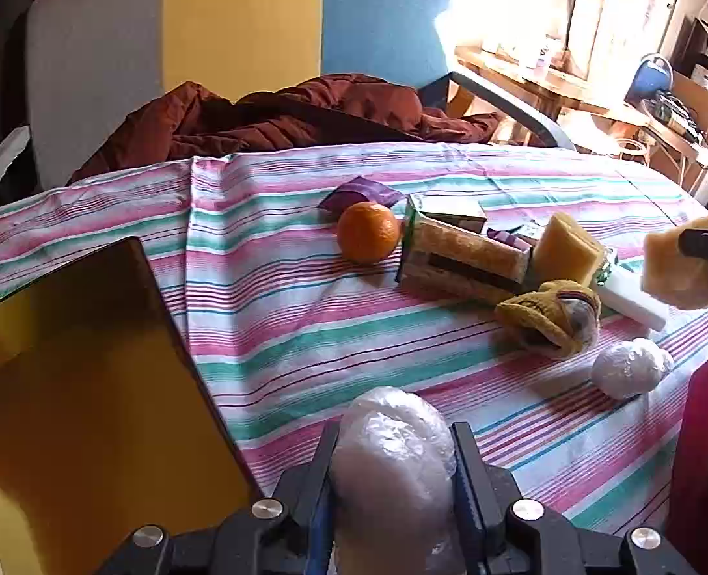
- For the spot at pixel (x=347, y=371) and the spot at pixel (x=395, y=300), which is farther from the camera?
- the spot at pixel (x=395, y=300)
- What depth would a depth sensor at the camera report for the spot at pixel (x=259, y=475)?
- 20.3 cm
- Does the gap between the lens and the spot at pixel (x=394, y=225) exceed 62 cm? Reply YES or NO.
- NO
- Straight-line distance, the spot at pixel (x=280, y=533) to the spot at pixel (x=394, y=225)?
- 26.0 cm
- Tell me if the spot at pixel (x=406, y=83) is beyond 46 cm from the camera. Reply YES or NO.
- YES
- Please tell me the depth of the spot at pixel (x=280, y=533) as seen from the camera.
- 6.7 cm
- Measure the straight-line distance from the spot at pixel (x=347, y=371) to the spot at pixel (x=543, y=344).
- 13.9 cm
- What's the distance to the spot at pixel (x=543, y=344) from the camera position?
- 25.7 cm
